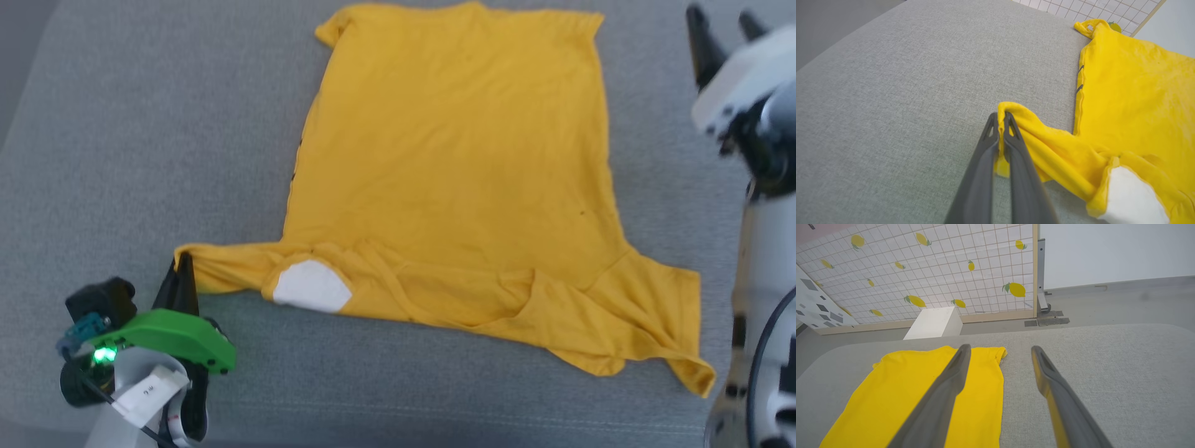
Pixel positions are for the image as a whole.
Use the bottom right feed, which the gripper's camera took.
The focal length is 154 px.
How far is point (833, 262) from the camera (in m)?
0.75
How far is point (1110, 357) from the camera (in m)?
0.28
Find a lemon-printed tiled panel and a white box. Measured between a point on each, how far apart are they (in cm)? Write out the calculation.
Lemon-printed tiled panel: pixel (920, 270), depth ≈ 75.4 cm
White box: pixel (933, 324), depth ≈ 81.6 cm
Difference in the image plane ≈ 26.5 cm
Depth difference = 81.6 − 75.4 = 6.2 cm
Straight-line distance = √(difference in the image plane² + depth difference²) = √(26.5² + 6.2²) = 27.2 cm
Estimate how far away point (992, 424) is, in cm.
23.2
